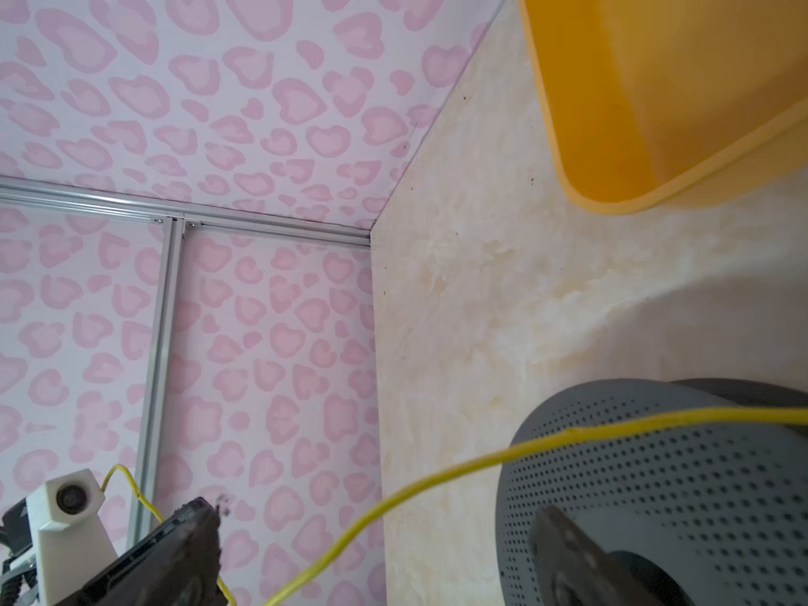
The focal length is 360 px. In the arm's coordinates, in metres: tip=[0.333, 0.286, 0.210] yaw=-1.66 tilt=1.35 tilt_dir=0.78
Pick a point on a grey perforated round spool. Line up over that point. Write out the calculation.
Grey perforated round spool: pixel (764, 525)
Spot straight below the gripper: (710, 491)
Gap right in the image ≈ 0.014 m
Gap up in the image ≈ -0.008 m
Image right, in the arm's axes = (cos(yaw), sin(yaw)) = (cos(-1.66), sin(-1.66)) = (-0.089, -0.996)
Image up, in the arm's axes = (-sin(yaw), cos(yaw)) = (0.996, -0.089)
Move = gap right × image right + gap up × image up = 0.014 × (-0.089, -0.996) + (-0.008) × (0.996, -0.089) = (-0.009, -0.013) m
Target = tip + move = (0.333, 0.286) + (-0.009, -0.013) = (0.324, 0.273) m
Distance to move = √((-0.009)² + (-0.013)²) = 0.016 m
Lined up before moving (within 0.02 m)? 0.016 < 0.02, so yes
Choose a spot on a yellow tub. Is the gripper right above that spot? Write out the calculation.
Yellow tub: pixel (696, 97)
Spot straight below the gripper: (710, 491)
Gap right in the image ≈ -0.011 m
Gap up in the image ≈ 0.185 m
Image right, in the arm's axes = (cos(yaw), sin(yaw)) = (cos(-1.66), sin(-1.66)) = (-0.089, -0.996)
Image up, in the arm's axes = (-sin(yaw), cos(yaw)) = (0.996, -0.089)
Move = gap right × image right + gap up × image up = -0.011 × (-0.089, -0.996) + 0.185 × (0.996, -0.089) = (0.185, -0.006) m
Target = tip + move = (0.333, 0.286) + (0.185, -0.006) = (0.518, 0.280) m
Distance to move = √(0.185² + (-0.006)²) = 0.185 m
Lined up (within 0.02 m)? 0.185 ≥ 0.02, so no
